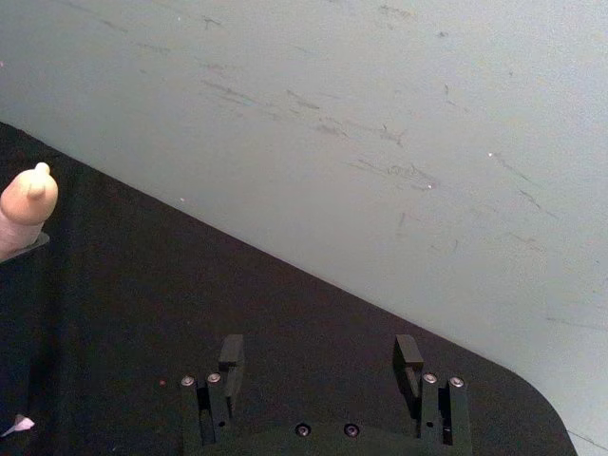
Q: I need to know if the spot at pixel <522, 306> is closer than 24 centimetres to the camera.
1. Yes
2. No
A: 2
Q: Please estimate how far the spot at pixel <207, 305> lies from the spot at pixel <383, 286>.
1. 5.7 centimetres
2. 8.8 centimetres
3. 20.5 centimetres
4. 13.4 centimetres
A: 3
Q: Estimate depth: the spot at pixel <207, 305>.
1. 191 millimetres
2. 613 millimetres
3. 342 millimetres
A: 3
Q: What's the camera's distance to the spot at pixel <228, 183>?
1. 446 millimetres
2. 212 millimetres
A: 1
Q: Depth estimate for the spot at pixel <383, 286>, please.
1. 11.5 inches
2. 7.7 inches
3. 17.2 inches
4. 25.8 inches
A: 3
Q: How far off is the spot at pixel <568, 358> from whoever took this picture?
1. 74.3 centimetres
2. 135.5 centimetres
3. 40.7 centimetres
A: 3
